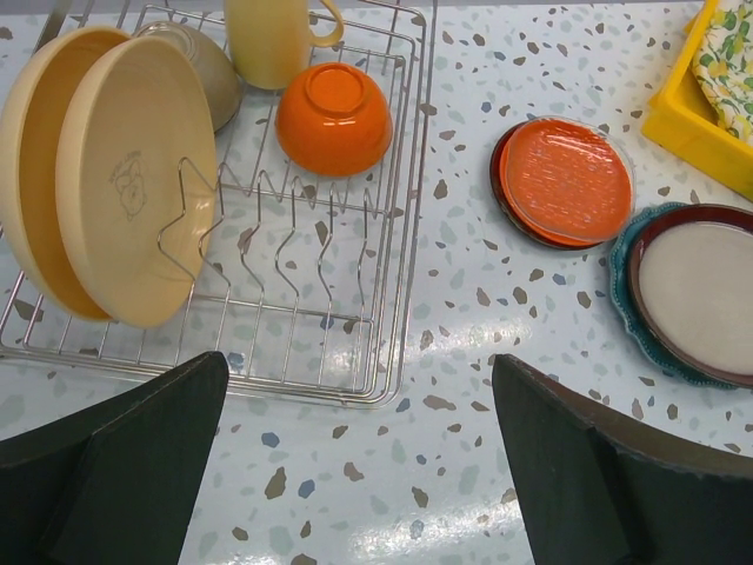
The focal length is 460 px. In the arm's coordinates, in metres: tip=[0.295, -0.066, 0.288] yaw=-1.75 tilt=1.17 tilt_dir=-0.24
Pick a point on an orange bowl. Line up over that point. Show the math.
Orange bowl: pixel (333, 124)
Going straight down, the gripper lands at: (330, 412)
Offset right in the image: about -0.008 m
Offset up in the image: about 0.242 m
Image right, in the arm's axes = (cos(yaw), sin(yaw)) = (cos(-1.75), sin(-1.75)) = (-0.178, -0.984)
Image up, in the arm's axes = (-sin(yaw), cos(yaw)) = (0.984, -0.178)
Move = offset right * image right + offset up * image up = -0.008 * (-0.178, -0.984) + 0.242 * (0.984, -0.178) = (0.240, -0.035) m
Goal = tip + move = (0.295, -0.066) + (0.240, -0.035) = (0.535, -0.101) m
Length of the move = sqrt(0.240^2 + (-0.035)^2) = 0.243 m
Lined up to begin with (within 0.02 m)? 0.243 >= 0.02, so no
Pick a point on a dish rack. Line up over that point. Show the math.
Dish rack: pixel (301, 288)
Going straight down, the gripper lands at: (330, 412)
Offset right in the image: about -0.032 m
Offset up in the image: about 0.113 m
Image right, in the arm's axes = (cos(yaw), sin(yaw)) = (cos(-1.75), sin(-1.75)) = (-0.178, -0.984)
Image up, in the arm's axes = (-sin(yaw), cos(yaw)) = (0.984, -0.178)
Move = offset right * image right + offset up * image up = -0.032 * (-0.178, -0.984) + 0.113 * (0.984, -0.178) = (0.117, 0.011) m
Goal = tip + move = (0.295, -0.066) + (0.117, 0.011) = (0.412, -0.055) m
Length of the move = sqrt(0.117^2 + 0.011^2) = 0.118 m
Lined up to begin with (within 0.02 m)? 0.118 >= 0.02, so no
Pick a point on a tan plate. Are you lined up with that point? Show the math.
Tan plate: pixel (137, 118)
Going straight down, the gripper lands at: (330, 412)
Offset right in the image: about -0.145 m
Offset up in the image: about 0.187 m
Image right, in the arm's axes = (cos(yaw), sin(yaw)) = (cos(-1.75), sin(-1.75)) = (-0.178, -0.984)
Image up, in the arm's axes = (-sin(yaw), cos(yaw)) = (0.984, -0.178)
Move = offset right * image right + offset up * image up = -0.145 * (-0.178, -0.984) + 0.187 * (0.984, -0.178) = (0.210, 0.109) m
Goal = tip + move = (0.295, -0.066) + (0.210, 0.109) = (0.505, 0.043) m
Length of the move = sqrt(0.210^2 + 0.109^2) = 0.237 m
Lined up (within 0.02 m)? 0.237 >= 0.02, so no
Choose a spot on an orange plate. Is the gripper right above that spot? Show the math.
Orange plate: pixel (568, 183)
Going straight down, the gripper lands at: (330, 412)
Offset right in the image: about 0.247 m
Offset up in the image: about 0.239 m
Image right, in the arm's axes = (cos(yaw), sin(yaw)) = (cos(-1.75), sin(-1.75)) = (-0.178, -0.984)
Image up, in the arm's axes = (-sin(yaw), cos(yaw)) = (0.984, -0.178)
Move = offset right * image right + offset up * image up = 0.247 * (-0.178, -0.984) + 0.239 * (0.984, -0.178) = (0.191, -0.286) m
Goal = tip + move = (0.295, -0.066) + (0.191, -0.286) = (0.486, -0.352) m
Length of the move = sqrt(0.191^2 + (-0.286)^2) = 0.344 m
Lined up (within 0.02 m)? 0.344 >= 0.02, so no
